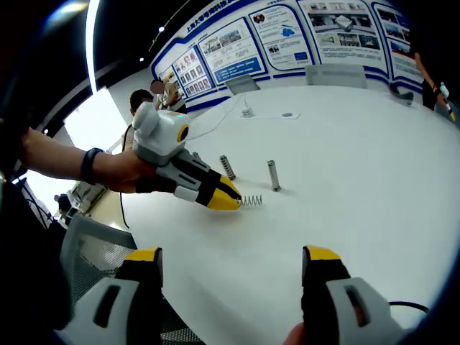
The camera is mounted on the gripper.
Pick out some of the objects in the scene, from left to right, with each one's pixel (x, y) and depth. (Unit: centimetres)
1. blue white poster: [193, 77], 280.0 cm
2. gray mesh chair: [241, 84], 152.0 cm
3. white power strip: [248, 112], 56.3 cm
4. metal bolt: [276, 187], 25.1 cm

